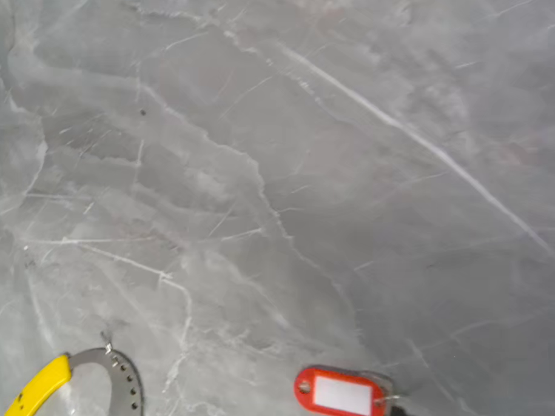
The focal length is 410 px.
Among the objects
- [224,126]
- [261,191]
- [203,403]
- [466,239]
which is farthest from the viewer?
[224,126]

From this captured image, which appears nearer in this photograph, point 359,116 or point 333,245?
point 333,245

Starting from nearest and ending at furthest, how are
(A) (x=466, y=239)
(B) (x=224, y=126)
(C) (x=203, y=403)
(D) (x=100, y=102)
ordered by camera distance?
(C) (x=203, y=403) < (A) (x=466, y=239) < (B) (x=224, y=126) < (D) (x=100, y=102)

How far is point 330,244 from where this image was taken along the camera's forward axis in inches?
11.23

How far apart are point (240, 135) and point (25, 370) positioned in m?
0.230

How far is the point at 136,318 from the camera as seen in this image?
0.892ft

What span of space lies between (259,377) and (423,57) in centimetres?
25.0

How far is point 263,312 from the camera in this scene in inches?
10.62

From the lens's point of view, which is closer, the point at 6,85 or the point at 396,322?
the point at 396,322

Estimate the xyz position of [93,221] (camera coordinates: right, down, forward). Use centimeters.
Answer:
(-14.7, 1.0, 30.4)

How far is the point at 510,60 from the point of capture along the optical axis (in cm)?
33.2

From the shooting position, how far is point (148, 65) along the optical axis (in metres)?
0.365

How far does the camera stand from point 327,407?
244mm

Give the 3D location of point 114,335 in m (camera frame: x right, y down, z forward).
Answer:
(-0.113, 0.084, 0.268)

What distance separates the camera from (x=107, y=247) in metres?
0.294

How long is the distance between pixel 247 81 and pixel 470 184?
17.6cm

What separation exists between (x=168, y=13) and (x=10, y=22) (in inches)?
7.86

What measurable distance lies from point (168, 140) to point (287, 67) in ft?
0.370

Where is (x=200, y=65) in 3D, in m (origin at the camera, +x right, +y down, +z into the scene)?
(-0.070, -0.119, 0.358)

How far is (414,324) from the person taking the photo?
0.864ft

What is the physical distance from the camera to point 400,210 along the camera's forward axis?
29.2 centimetres

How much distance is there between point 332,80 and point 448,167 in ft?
0.339

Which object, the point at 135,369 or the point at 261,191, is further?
the point at 261,191
